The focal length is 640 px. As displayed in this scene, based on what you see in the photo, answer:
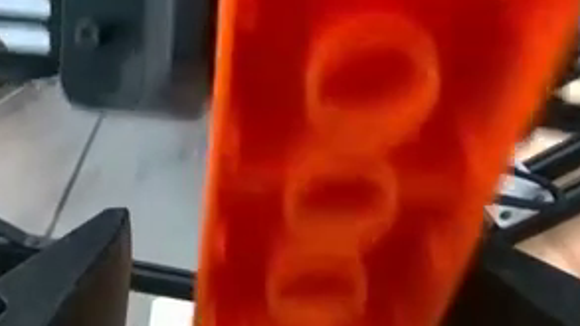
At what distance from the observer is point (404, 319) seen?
0.082m

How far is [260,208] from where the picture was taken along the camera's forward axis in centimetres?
7.3

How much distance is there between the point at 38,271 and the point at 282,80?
0.038 m

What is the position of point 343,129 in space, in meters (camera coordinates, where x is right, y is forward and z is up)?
(0.005, 0.069, 0.004)

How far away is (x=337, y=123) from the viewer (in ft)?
0.226

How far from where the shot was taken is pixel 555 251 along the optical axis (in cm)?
54.8

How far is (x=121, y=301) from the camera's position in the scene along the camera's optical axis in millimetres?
94

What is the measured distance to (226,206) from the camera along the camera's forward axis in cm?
7.3

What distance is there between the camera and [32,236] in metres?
0.542

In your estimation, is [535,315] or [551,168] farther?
[551,168]

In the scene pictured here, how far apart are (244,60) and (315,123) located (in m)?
0.010

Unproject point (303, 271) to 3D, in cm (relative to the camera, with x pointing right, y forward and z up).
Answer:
(0.1, 7.8, -1.3)

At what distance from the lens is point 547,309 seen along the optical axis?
7.3 centimetres

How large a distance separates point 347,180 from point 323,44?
1.6 centimetres

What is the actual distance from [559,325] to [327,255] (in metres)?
0.025

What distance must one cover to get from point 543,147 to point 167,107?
57.0 centimetres

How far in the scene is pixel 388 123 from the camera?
0.069 m

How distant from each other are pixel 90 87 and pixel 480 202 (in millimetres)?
92

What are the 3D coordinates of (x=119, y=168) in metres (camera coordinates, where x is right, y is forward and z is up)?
(-1.005, 3.653, -0.034)

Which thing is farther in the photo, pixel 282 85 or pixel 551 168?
pixel 551 168
